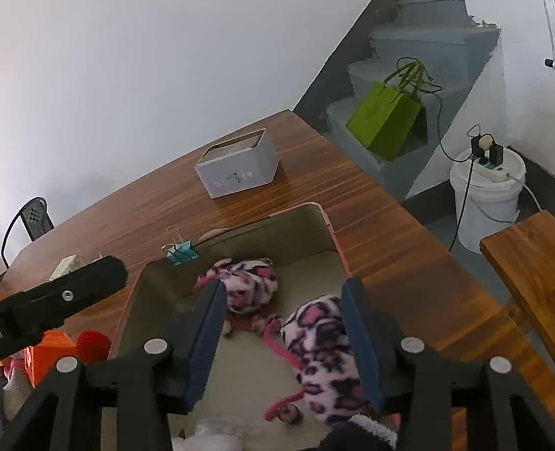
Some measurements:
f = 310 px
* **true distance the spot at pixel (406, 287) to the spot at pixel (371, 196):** 14 centimeters
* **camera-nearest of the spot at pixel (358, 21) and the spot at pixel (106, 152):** the spot at pixel (358, 21)
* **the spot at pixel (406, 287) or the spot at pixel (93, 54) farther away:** the spot at pixel (93, 54)
